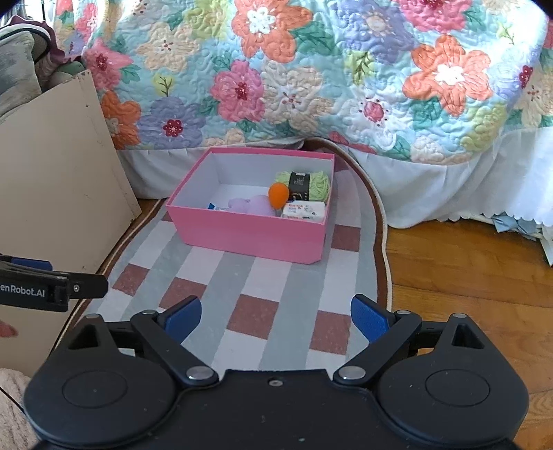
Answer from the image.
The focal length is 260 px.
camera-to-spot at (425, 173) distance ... 42 cm
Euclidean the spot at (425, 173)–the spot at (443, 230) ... 17 cm
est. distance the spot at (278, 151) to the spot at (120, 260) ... 42 cm
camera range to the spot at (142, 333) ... 7 cm
